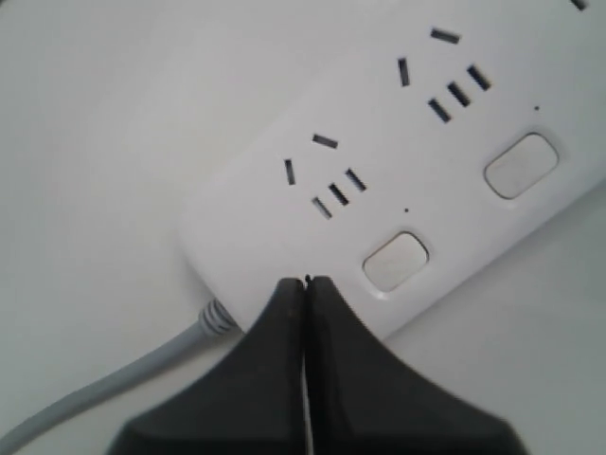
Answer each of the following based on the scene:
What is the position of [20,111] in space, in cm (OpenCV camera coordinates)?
(-10.3, -3.5, 17.2)

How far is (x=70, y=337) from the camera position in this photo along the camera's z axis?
0.582 feet

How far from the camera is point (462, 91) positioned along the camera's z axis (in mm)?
120

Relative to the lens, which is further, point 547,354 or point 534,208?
point 547,354

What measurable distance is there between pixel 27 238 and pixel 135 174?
0.165 ft

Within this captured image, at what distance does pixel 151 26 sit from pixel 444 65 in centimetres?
10.0

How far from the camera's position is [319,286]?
10.9cm

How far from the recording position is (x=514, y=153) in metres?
0.119

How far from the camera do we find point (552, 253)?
0.475ft

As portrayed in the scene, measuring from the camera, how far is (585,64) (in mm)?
113

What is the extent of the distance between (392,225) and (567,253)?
0.198ft

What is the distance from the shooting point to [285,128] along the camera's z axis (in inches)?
5.06

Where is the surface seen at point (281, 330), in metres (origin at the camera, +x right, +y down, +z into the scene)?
(-0.004, 0.023, 0.088)

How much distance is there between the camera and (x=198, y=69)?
15.9 centimetres

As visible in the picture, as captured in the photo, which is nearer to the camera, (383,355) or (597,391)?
(383,355)

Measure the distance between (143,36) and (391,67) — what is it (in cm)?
9.0

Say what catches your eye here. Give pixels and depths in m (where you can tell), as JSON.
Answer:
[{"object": "grey cord", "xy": [104, 387]}, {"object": "end switch", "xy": [396, 262], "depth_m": 0.127}]

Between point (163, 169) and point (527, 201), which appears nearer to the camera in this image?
point (527, 201)
